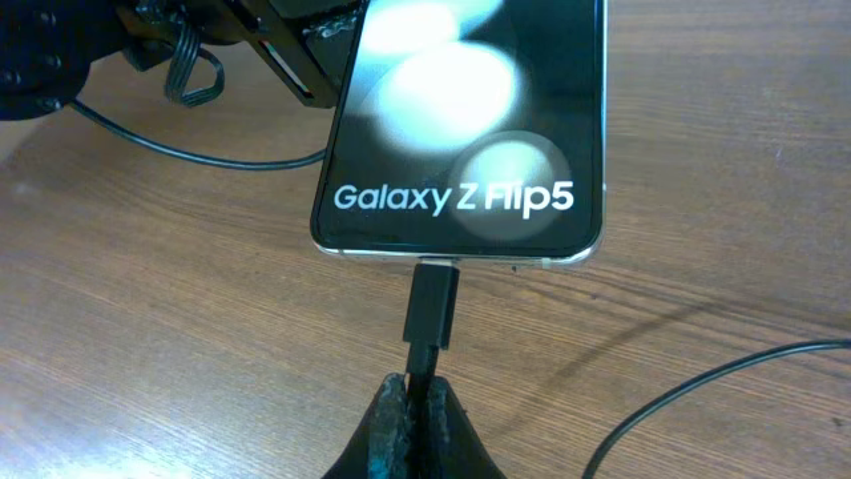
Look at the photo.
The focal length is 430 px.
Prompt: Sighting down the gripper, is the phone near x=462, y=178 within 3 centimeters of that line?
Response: no

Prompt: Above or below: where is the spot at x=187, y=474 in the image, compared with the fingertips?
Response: below

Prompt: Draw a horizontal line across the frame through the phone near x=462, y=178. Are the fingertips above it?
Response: no

